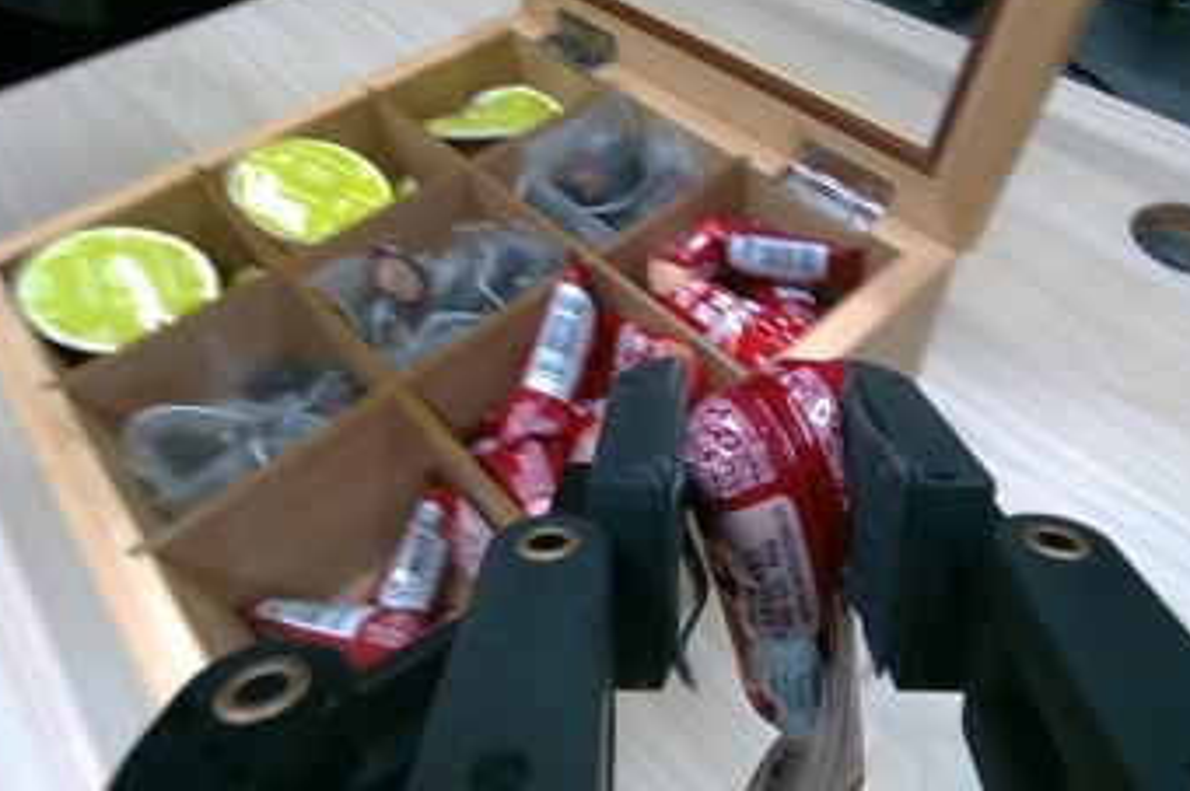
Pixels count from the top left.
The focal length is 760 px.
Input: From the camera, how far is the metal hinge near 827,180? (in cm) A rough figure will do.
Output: around 26 cm
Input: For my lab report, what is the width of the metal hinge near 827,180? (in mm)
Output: around 20 mm
